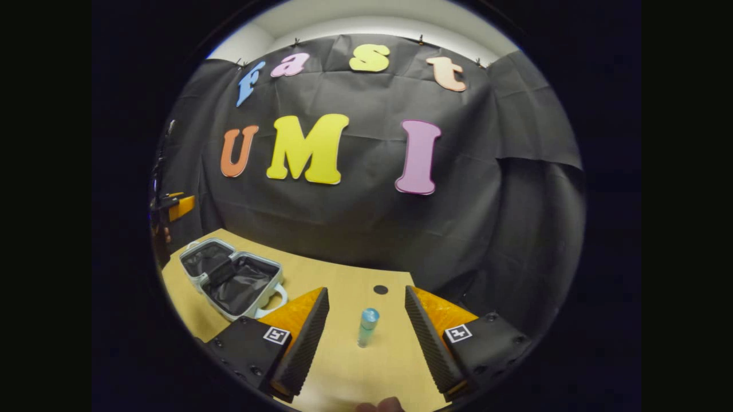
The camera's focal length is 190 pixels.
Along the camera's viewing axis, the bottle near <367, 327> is 27.3 cm out.
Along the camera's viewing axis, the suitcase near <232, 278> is 45.2 cm out.
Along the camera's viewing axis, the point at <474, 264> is 71.5 cm out.
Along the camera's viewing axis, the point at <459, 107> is 60.7 cm out.
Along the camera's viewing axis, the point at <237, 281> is 45.0 cm out.
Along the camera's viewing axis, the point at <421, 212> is 66.8 cm out.
